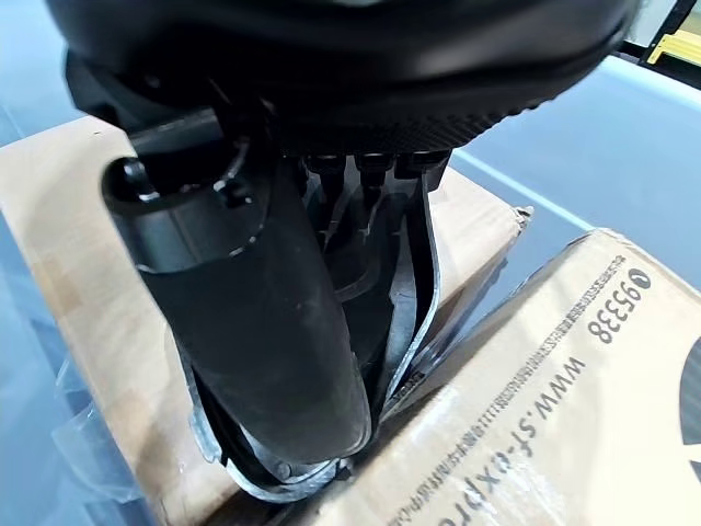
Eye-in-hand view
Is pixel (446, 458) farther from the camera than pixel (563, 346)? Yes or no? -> no
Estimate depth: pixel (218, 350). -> The scene depth at pixel (218, 350) is 5.9cm.
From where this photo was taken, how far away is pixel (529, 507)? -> Seen from the camera, pixel (529, 507) lies at a depth of 9.3cm.
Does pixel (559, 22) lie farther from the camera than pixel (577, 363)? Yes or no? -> no
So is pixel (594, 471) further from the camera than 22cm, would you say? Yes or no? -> no
